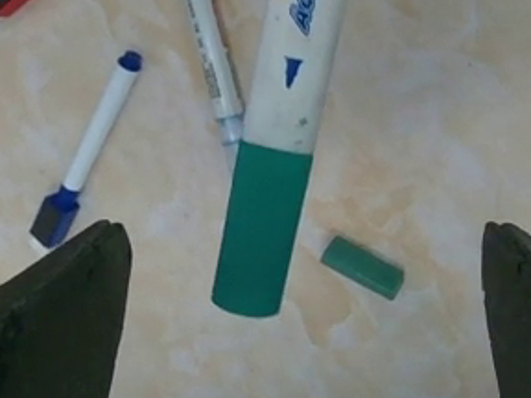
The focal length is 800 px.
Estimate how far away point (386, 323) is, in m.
0.306
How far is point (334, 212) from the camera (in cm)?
30.5
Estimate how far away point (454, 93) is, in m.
0.273
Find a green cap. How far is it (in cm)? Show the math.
Pixel: (271, 174)
Opposite edges: (241, 315), (277, 150)
Size in the image = sqrt((277 - 241)^2 + (315 - 150)^2) = 169 px
Actual size ≈ 2.9 cm
Distance from the camera = focal length * actual size / size in the image = 800 * 2.9 / 169 = 13.7 cm
